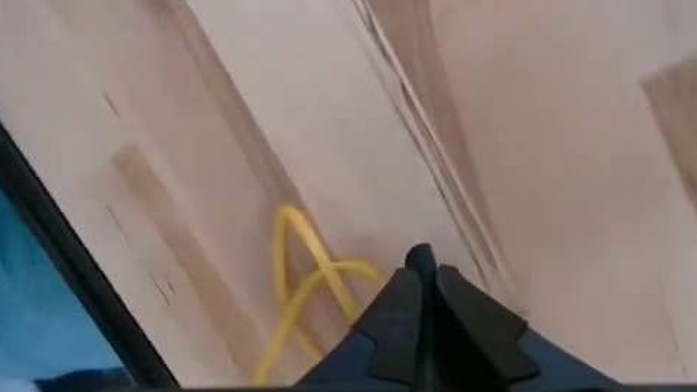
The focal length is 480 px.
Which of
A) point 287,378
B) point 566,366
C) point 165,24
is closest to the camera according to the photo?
point 566,366

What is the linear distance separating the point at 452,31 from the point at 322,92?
3.6 centimetres

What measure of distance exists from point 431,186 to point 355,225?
2.5cm

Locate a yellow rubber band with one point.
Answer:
(292, 278)

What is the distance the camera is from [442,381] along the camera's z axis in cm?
8.7

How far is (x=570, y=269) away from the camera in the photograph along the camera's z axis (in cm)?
11.2

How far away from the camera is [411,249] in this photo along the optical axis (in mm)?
127

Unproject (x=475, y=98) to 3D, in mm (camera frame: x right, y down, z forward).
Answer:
(29, -22, 108)

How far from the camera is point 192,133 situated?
0.144 m

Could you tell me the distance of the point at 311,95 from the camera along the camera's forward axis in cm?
12.4

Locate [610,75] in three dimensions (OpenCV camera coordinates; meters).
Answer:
(0.055, -0.025, 0.095)

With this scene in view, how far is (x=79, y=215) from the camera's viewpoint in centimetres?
17.6

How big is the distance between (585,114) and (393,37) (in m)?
0.046

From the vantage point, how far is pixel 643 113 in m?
0.095

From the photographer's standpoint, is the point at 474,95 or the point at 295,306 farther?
the point at 295,306

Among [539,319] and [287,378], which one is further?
[287,378]

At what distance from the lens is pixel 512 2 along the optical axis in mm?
98

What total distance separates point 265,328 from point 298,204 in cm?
4.9
